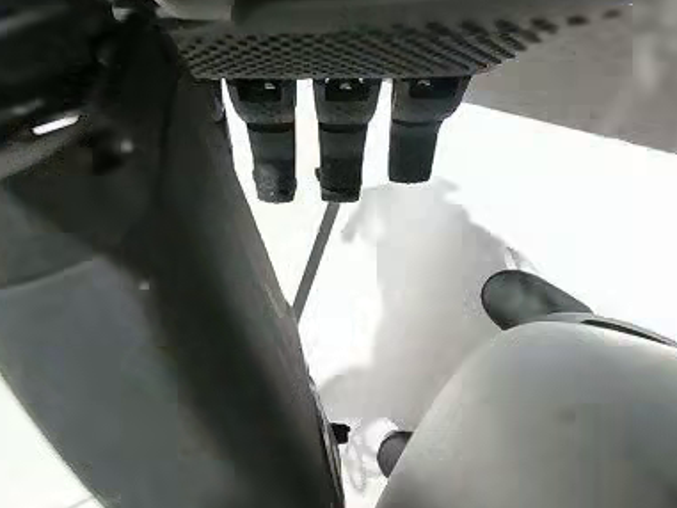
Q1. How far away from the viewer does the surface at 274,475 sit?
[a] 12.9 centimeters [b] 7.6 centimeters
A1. b

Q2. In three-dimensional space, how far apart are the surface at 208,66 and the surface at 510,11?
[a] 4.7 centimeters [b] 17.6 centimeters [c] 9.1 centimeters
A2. a

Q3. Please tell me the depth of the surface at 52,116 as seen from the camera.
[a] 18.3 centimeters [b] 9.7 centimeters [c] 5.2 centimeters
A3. c

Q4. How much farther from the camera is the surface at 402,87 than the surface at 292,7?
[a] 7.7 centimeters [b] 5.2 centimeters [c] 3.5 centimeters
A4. a

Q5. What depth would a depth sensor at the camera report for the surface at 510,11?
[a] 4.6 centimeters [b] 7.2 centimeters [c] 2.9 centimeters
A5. b

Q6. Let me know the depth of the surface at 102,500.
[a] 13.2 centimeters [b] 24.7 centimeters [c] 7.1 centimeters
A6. c

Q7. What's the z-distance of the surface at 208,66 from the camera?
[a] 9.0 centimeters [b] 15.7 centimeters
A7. a

